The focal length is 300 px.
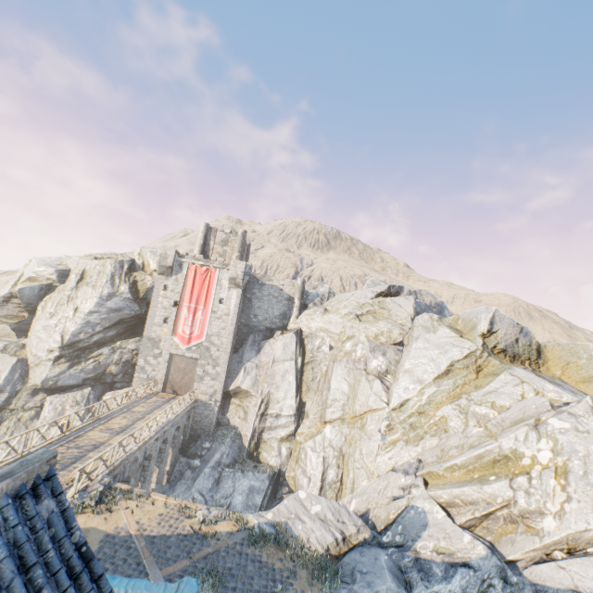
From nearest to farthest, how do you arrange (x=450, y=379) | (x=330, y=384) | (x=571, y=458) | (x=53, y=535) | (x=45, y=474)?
(x=53, y=535) → (x=45, y=474) → (x=571, y=458) → (x=450, y=379) → (x=330, y=384)

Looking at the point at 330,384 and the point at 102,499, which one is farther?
the point at 330,384

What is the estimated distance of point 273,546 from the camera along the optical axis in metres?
11.5

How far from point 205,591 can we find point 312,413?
1798 centimetres

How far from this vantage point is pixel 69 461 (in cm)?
1475

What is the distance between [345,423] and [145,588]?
18969mm

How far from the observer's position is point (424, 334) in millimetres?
23516

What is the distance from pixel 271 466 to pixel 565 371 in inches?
916

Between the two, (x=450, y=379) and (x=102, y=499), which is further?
(x=450, y=379)

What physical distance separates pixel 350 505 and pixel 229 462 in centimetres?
1378

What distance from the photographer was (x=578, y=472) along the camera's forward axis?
10805 mm

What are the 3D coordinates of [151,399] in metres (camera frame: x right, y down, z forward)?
(-13.25, 9.44, 27.09)

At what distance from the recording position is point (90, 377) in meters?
30.2

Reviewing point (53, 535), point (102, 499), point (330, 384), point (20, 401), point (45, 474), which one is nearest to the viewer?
point (53, 535)

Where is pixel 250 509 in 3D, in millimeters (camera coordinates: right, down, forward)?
(-3497, 16215, 22609)

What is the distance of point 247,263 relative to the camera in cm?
3209

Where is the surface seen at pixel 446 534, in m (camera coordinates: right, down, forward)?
(5.56, 8.83, 11.02)

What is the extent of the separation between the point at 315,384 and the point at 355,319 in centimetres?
767

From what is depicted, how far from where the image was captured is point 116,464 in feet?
49.5

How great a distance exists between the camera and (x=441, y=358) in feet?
69.8

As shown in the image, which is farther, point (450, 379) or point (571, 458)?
point (450, 379)

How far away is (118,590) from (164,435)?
18906mm

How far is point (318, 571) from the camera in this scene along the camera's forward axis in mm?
10500
